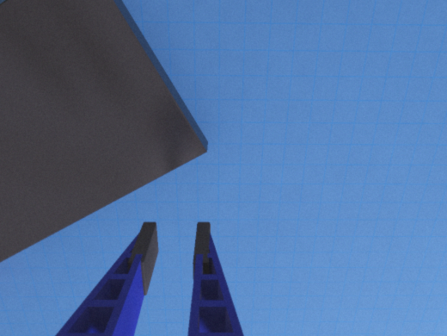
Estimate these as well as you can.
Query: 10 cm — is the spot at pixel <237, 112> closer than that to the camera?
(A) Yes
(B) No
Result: (B) No
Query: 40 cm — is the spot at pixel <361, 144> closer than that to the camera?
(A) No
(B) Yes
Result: (B) Yes
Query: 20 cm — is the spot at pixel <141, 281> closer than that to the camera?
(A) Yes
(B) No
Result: (A) Yes
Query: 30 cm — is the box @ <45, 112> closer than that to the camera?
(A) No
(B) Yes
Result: (B) Yes
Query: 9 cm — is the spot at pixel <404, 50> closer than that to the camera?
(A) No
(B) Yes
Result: (A) No
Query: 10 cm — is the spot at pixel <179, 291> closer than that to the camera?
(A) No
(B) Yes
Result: (A) No
